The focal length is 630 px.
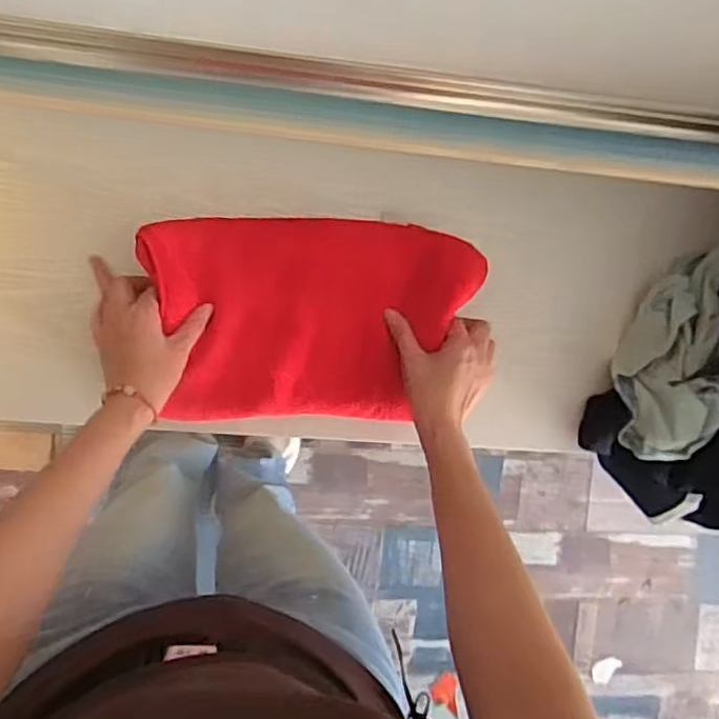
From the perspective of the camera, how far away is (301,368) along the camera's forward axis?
1.944 ft

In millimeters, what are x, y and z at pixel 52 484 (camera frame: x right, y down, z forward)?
(-216, 86, 430)

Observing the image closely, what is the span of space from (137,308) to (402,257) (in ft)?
0.820

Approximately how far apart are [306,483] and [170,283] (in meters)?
0.872

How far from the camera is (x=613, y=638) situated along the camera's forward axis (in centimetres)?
153.9

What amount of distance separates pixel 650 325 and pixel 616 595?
1.082 metres

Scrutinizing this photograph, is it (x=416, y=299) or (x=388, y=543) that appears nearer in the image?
(x=416, y=299)

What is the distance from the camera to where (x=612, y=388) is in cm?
65.8

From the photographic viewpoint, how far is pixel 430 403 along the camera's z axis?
0.556 metres

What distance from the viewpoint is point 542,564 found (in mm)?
1510

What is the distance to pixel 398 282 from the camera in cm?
60.1

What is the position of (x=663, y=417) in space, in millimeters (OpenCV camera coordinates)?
(284, 52, 630)

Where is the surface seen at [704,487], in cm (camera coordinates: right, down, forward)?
(33.6, 12.3, 66.7)

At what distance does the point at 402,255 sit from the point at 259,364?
0.562 feet

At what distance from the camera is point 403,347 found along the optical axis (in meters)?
0.587

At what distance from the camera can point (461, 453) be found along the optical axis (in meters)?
0.527

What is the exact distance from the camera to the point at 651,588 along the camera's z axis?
1.561 m

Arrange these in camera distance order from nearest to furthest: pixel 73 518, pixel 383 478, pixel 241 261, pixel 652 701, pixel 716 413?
pixel 73 518 → pixel 241 261 → pixel 716 413 → pixel 383 478 → pixel 652 701

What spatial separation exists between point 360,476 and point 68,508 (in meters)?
0.966

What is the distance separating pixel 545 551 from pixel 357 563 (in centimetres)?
43.0

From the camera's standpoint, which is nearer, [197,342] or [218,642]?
[218,642]

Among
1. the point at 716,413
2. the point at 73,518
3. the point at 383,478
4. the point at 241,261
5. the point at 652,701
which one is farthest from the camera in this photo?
the point at 652,701

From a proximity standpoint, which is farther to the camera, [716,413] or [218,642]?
[716,413]
